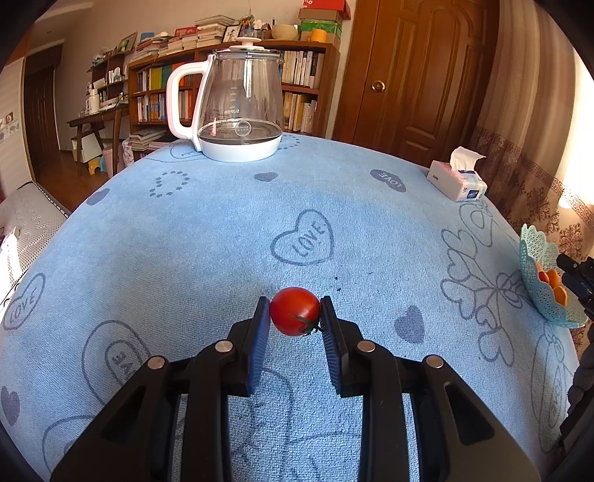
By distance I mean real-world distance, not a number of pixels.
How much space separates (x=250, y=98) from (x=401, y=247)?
0.303 m

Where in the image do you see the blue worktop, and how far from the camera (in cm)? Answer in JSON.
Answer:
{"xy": [222, 230], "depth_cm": 21.2}

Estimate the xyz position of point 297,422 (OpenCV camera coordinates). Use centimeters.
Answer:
(0.2, 10.3, 10.3)

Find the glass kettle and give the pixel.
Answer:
(237, 108)

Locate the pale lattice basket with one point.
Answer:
(535, 267)

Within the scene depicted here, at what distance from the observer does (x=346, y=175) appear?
13.58 inches

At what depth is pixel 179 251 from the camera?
184 millimetres

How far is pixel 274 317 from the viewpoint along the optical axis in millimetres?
113

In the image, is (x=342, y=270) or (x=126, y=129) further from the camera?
(x=126, y=129)

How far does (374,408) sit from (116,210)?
28.8 centimetres

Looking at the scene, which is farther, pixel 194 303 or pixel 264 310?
pixel 194 303

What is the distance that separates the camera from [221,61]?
0.807ft

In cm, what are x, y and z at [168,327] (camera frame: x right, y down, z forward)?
(-8.7, 5.8, 13.4)

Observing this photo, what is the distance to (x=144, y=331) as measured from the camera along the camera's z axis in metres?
0.126

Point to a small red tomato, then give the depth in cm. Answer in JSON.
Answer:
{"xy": [294, 310], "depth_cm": 10.9}

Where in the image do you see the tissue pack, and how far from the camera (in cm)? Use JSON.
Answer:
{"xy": [458, 182], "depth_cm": 34.3}

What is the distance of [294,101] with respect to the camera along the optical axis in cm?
104.5

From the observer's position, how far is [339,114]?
1.184 m

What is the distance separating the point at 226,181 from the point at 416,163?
1292 millimetres

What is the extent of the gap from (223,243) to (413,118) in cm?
133.7

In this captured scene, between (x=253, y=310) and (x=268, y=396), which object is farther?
(x=253, y=310)

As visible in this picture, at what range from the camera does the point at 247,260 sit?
19.1cm
